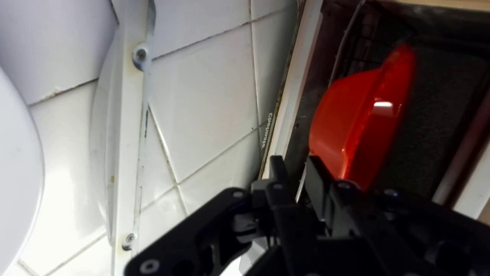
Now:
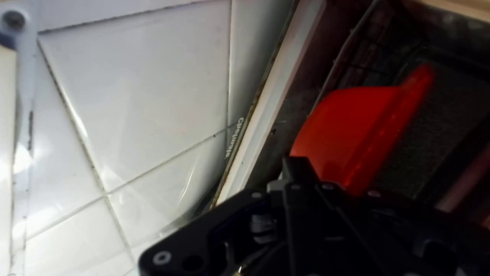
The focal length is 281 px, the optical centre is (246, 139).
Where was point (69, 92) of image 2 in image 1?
[153, 104]
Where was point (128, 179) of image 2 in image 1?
[191, 172]
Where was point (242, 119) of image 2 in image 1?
[271, 114]
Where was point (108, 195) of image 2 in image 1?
[178, 186]
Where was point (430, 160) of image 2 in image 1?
[443, 135]
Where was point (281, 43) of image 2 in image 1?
[292, 50]
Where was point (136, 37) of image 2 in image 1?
[192, 61]
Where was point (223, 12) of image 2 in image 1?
[247, 35]
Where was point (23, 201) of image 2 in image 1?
[140, 174]
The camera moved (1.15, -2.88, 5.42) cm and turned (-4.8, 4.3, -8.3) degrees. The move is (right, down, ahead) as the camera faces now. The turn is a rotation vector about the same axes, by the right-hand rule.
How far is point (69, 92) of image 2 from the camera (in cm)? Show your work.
Match in image 1: (153, 104)
Lens distortion: small
Corrected for the turn = (153, 104) rotated by (4.8, -4.3, 8.3) degrees = (135, 63)
Parallax in x = 135 − 69 = 66 px
Pixels from centre = 135 − 246 = -111 px
Depth = (focal length × move right − pixels from centre × move ahead) ÷ parallax = (281 × 1.15 − (-111) × 5.42) ÷ 66 = (323.15 − (-601.62)) ÷ 66 = 924.77 ÷ 66 = 14.0 cm
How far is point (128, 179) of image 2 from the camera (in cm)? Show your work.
Match in image 1: (191, 172)
Lens distortion: small
Corrected for the turn = (191, 172) rotated by (4.8, -4.3, 8.3) degrees = (167, 139)
Parallax in y = 139 − 179 = -40 px
Pixels from centre = 139 − 139 = 0 px
Depth = (focal length × move down − pixels from centre × move ahead) ÷ parallax = (281 × (-2.88) − 0 × 5.42) ÷ (-40) = (-809.28 − 0) ÷ (-40) = -809.28 ÷ (-40) = 20.2 cm
